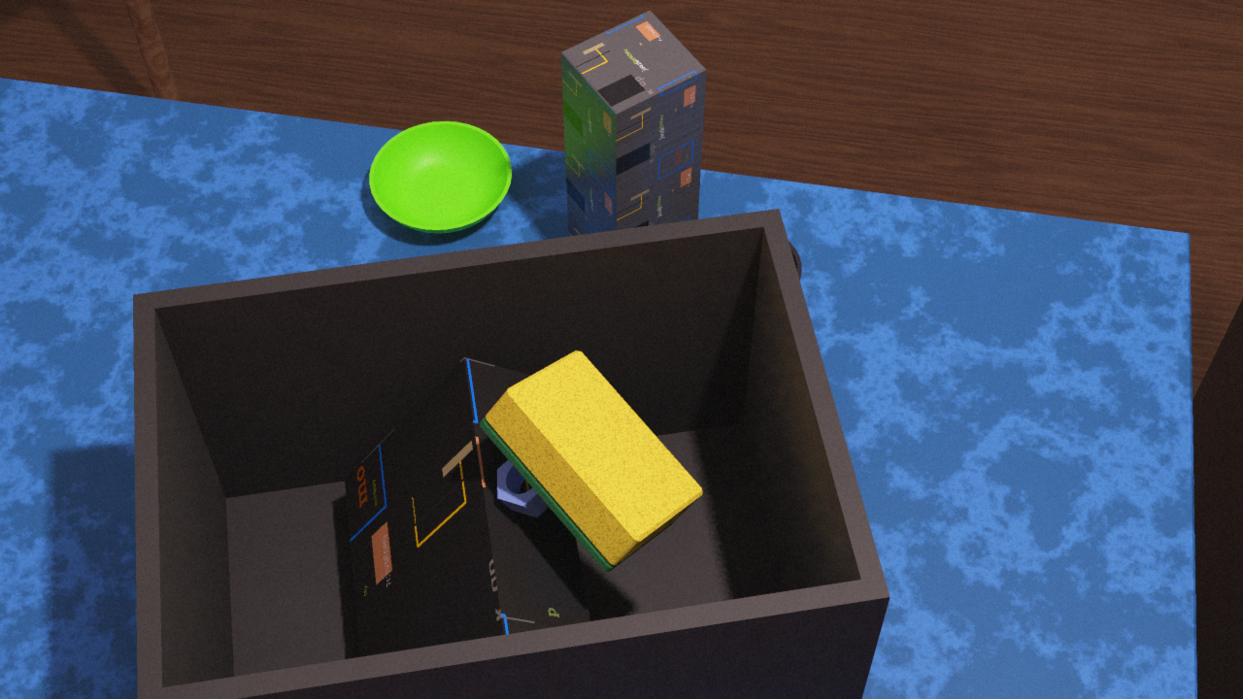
<question>I want to know how far the bowl at (440,177) is from the camera.</question>
<answer>1.33 m</answer>
<question>I'd like the distance from the camera to the sponge at (590,458).</question>
<answer>0.95 m</answer>
<question>Need the camera-distance difference: point (982,341) minus point (189,383).</question>
<answer>0.19 m</answer>
<question>Tell me how far it is between the sponge at (590,458) and point (440,322).</question>
<answer>0.16 m</answer>
<question>Is point (1067,22) at a shallower depth than point (880,653)? Write 1 for yes and 0 for no.</question>
<answer>0</answer>
<question>which one is more distant point (949,129) or point (440,322)</question>
<answer>point (949,129)</answer>
<question>Quick one: depth of the box at (632,128)?</question>
<answer>1.13 m</answer>
<question>Point (982,341) is how far from point (949,129)?</question>
<answer>1.05 m</answer>
